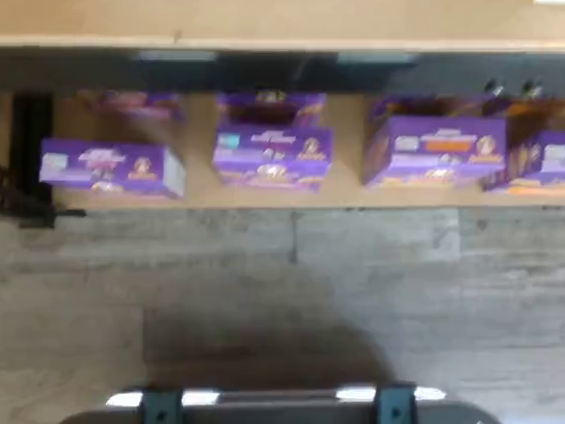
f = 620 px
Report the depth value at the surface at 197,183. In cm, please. 94.6 cm
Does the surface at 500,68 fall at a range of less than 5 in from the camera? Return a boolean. false
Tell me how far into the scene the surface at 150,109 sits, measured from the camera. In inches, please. 34.5 in
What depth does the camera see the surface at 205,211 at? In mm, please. 1014 mm
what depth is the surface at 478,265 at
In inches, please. 39.8 in
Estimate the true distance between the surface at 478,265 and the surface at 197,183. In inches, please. 18.5 in
